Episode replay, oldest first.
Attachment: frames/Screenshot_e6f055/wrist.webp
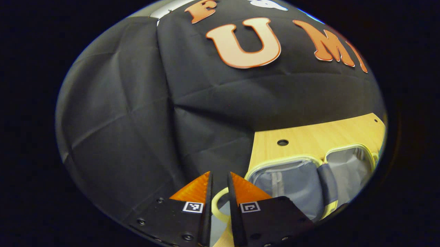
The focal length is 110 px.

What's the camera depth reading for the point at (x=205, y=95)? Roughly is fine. ~0.59m.
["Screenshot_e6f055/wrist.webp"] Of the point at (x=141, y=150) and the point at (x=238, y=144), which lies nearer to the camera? The point at (x=141, y=150).
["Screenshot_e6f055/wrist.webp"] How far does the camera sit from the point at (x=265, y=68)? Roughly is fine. ~0.42m.
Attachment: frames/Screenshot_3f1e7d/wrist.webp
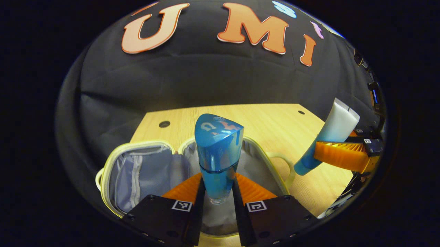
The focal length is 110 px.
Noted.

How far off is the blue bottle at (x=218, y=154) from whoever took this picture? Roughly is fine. ~0.08m.
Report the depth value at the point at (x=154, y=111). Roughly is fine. ~0.55m.
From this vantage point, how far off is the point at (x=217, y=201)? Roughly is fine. ~0.13m.
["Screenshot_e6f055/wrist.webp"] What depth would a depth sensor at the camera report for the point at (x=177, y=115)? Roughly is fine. ~0.67m.
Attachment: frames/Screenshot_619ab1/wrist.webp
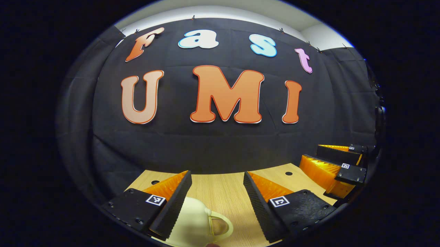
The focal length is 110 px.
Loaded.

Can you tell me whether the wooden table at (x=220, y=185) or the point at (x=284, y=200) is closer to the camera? The point at (x=284, y=200).
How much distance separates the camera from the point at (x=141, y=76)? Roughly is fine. ~0.47m.
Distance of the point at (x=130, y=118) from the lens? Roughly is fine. ~0.51m.
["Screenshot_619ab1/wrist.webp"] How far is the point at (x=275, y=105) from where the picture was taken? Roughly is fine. ~0.59m.
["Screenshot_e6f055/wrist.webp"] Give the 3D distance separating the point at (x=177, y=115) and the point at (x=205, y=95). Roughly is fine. ~0.23m.
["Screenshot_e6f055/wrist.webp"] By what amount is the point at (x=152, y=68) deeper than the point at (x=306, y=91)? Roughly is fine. ~0.09m.
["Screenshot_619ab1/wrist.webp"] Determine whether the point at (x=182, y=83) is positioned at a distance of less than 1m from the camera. Yes.
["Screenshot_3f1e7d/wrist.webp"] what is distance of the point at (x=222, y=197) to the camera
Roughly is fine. ~0.12m.
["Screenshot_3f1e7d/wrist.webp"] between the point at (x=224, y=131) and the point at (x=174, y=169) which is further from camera The point at (x=174, y=169).
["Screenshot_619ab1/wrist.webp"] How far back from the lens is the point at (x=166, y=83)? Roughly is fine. ~0.50m.
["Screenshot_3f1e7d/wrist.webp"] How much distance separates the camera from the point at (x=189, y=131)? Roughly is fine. ~0.47m.
